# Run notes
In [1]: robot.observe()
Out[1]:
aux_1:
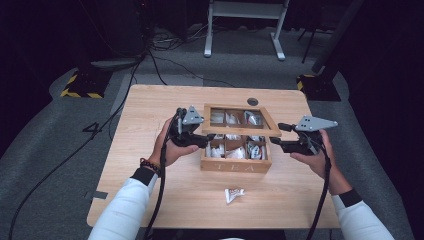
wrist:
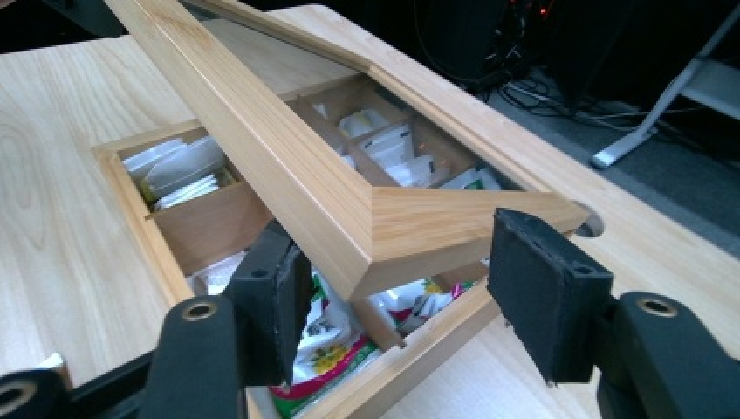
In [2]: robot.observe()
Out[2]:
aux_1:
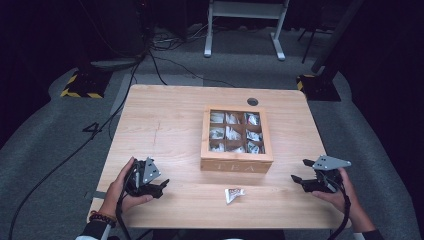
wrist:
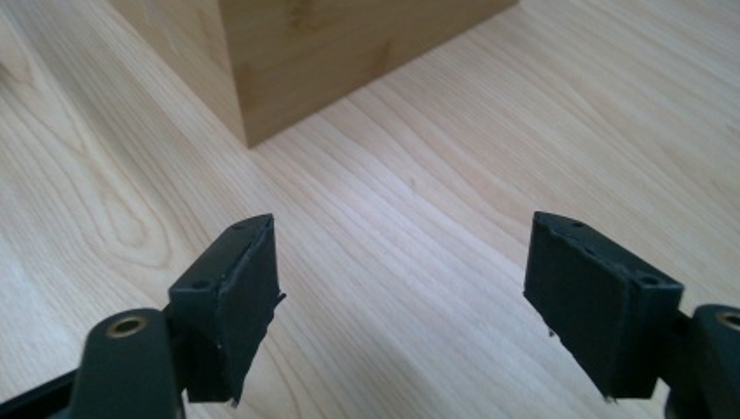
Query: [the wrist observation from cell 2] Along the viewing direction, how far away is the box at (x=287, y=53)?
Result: 14.9 centimetres
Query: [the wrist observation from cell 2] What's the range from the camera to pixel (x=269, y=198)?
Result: 16.4 centimetres
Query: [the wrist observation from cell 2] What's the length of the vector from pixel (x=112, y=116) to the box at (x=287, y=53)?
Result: 9.1 centimetres
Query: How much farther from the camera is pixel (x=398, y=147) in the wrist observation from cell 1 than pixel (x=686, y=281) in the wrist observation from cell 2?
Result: 13.6 centimetres
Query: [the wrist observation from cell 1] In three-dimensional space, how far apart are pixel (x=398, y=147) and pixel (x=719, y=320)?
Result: 29.3 centimetres
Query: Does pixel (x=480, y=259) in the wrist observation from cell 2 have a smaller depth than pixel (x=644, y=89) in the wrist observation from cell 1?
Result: yes
